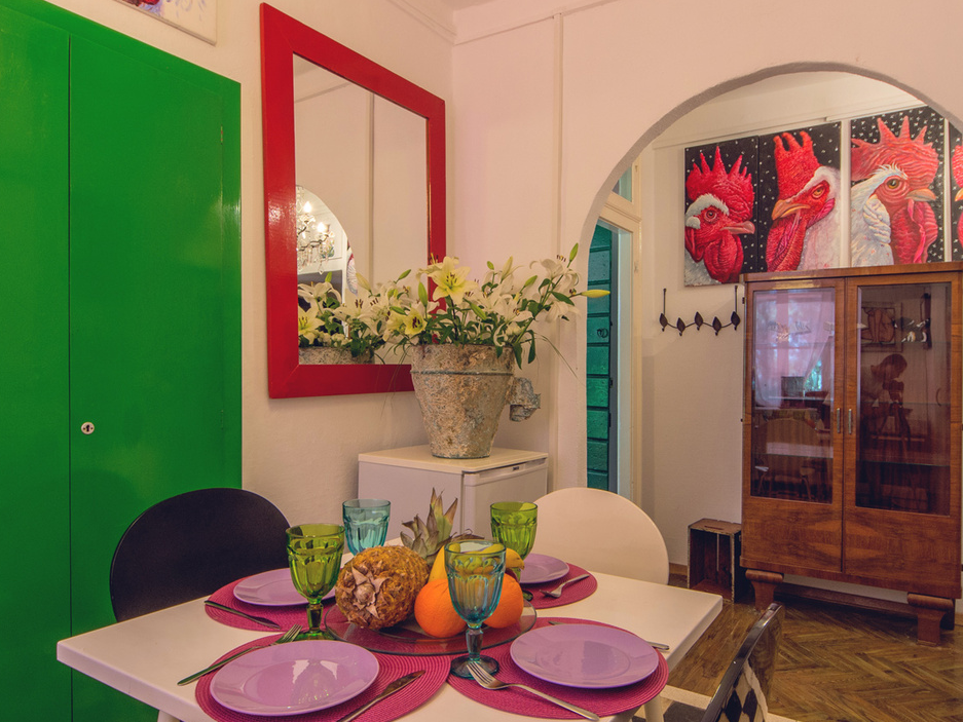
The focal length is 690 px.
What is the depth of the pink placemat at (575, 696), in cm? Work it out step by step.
Edges: (448, 676), (667, 676)
Physical span ≈ 30.0 cm
Span in the image = 667 - 448 = 219 px
Distance = focal length × physical span / span in the image = 690 × 30.0 / 219 = 94.5 cm
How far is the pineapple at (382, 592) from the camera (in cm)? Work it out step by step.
Edges: (336, 583), (426, 582)
Physical span ≈ 14.8 cm
Span in the image = √((426 - 336)² + (583 - 582)²) = 90 px
Distance = focal length × physical span / span in the image = 690 × 14.8 / 90 = 113.5 cm
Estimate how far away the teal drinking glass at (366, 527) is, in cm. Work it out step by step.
Edges: (354, 499), (355, 555)
Physical span ≈ 10.9 cm
Span in the image = √((355 - 354)² + (555 - 499)²) = 56 px
Distance = focal length × physical span / span in the image = 690 × 10.9 / 56 = 134.3 cm
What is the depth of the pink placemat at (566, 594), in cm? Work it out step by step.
Edges: (529, 601), (592, 575)
Physical span ≈ 13.5 cm
Span in the image = √((592 - 529)² + (601 - 575)²) = 68 px
Distance = focal length × physical span / span in the image = 690 × 13.5 / 68 = 137.0 cm
